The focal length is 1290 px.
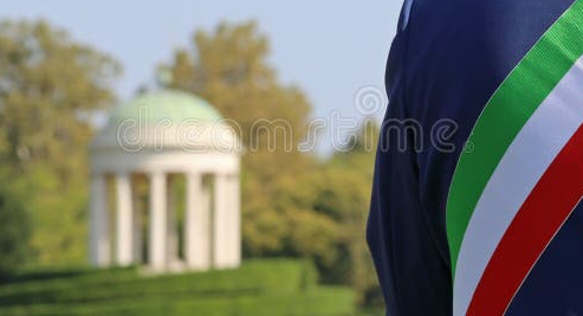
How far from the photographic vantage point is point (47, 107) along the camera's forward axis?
50618 millimetres

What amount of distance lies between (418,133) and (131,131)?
114 ft

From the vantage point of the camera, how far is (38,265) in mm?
41339

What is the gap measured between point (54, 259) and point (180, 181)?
6340 mm

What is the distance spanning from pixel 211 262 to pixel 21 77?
1471 centimetres

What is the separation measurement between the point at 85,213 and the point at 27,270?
1302cm

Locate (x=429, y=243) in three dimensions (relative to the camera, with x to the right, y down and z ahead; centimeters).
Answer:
(20, 12, 186)

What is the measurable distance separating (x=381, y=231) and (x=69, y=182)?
4907 centimetres

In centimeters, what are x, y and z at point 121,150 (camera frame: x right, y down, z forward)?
(-481, -20, 3643)

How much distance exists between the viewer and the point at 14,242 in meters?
35.7

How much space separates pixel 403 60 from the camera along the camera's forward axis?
1.80m

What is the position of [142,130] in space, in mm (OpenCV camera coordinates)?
(-4190, -765, 36226)

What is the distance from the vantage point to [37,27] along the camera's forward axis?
50.8 metres

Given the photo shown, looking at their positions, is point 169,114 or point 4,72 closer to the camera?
point 169,114

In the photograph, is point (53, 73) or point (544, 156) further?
point (53, 73)

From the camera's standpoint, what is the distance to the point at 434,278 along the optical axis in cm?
187

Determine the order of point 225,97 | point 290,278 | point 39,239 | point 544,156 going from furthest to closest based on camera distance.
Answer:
point 225,97 → point 39,239 → point 290,278 → point 544,156

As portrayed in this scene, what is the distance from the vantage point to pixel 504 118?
5.51ft

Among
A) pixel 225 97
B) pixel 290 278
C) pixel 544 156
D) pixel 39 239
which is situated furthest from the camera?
pixel 225 97

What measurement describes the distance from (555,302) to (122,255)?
36.3 meters

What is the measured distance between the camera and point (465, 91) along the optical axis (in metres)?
1.70

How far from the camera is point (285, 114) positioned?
177ft

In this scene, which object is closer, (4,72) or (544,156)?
(544,156)
